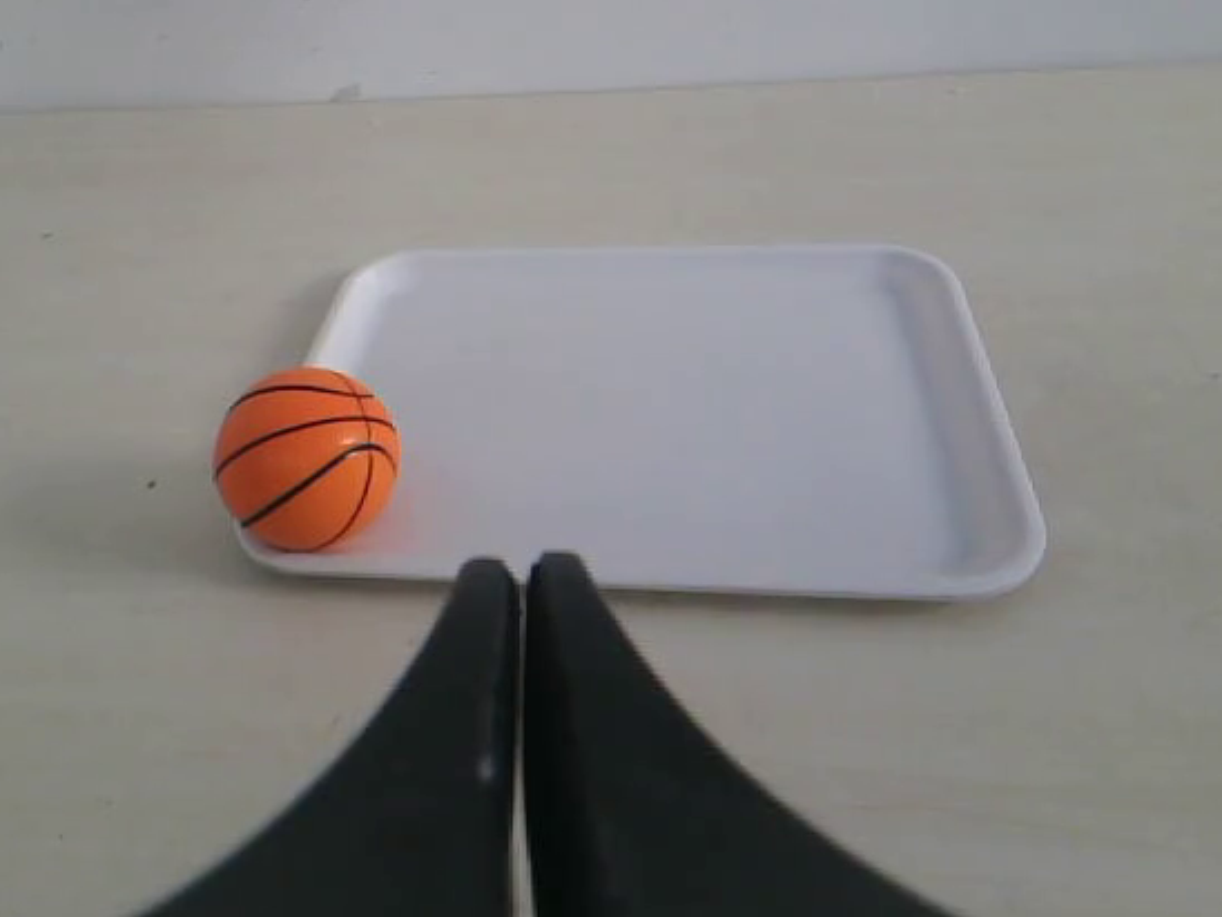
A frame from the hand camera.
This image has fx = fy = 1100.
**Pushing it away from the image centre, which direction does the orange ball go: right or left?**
Left

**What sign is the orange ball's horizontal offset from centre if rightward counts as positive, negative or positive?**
Negative

